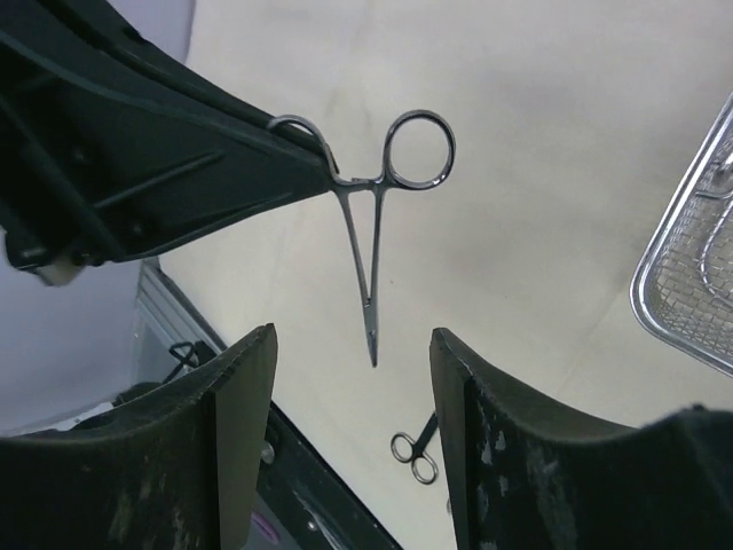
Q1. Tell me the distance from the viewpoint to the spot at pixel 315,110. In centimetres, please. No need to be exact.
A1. 43 cm

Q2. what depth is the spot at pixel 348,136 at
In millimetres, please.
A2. 411 mm

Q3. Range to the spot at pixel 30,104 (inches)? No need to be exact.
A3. 5 in

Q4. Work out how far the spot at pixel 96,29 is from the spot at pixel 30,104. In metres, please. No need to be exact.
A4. 0.03 m

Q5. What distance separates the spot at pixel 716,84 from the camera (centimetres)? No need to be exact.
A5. 24 cm

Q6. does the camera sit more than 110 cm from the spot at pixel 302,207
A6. No

